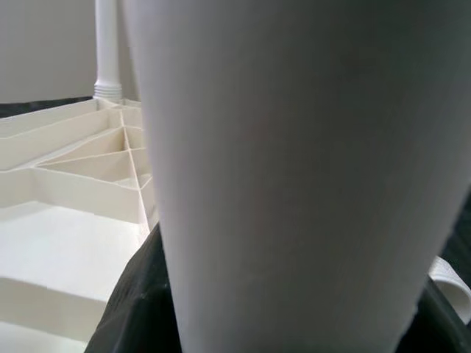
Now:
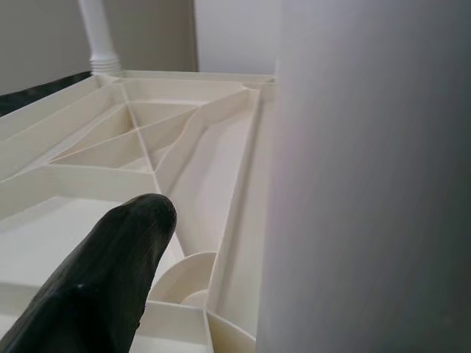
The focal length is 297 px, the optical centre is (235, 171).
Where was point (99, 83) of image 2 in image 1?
[99, 106]
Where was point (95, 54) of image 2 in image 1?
[99, 79]
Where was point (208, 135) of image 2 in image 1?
hidden
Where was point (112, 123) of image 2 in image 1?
[106, 142]
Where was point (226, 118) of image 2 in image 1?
hidden
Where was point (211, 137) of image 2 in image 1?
hidden
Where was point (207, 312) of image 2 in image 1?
hidden
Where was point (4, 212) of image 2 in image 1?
out of view
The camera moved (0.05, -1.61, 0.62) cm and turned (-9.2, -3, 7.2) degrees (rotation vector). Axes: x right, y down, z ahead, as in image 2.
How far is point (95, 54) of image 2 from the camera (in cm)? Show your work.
Match in image 1: (99, 79)
Lens distortion: small
With the camera's turn undone = (99, 79) rotated by (9.2, 3, -7.2) degrees = (96, 45)
Disparity in y = 45 - 54 = -9 px, too small to triangulate
Depth ~ 50.0 cm
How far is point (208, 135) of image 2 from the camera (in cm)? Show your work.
Match in image 1: hidden, so can't triangulate
Depth ~ 34.3 cm
